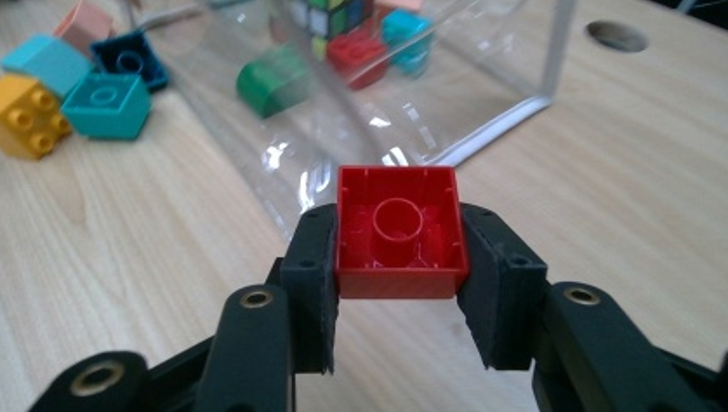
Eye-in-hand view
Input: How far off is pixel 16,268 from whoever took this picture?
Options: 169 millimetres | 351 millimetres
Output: 169 millimetres
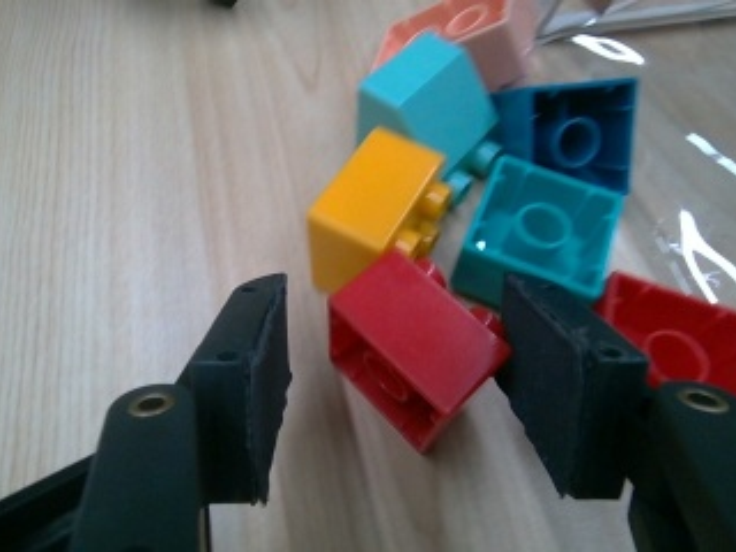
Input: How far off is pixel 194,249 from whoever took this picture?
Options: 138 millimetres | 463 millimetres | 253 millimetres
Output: 138 millimetres
